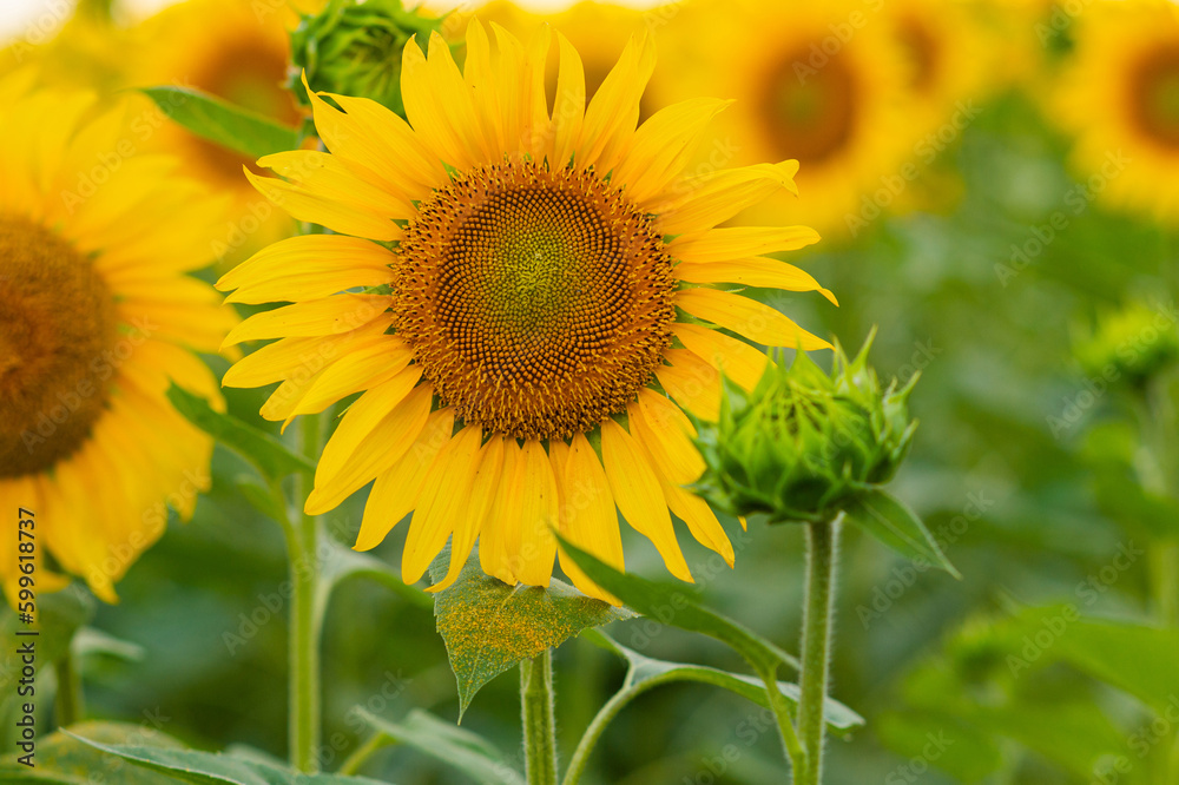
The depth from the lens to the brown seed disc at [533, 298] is 56.0 cm.
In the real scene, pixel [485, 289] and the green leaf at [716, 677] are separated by 15.0 cm, point to point.
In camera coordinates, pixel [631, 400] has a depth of 56.6 cm.
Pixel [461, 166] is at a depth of 55.4 cm.
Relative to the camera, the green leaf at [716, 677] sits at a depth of 52.6 cm.
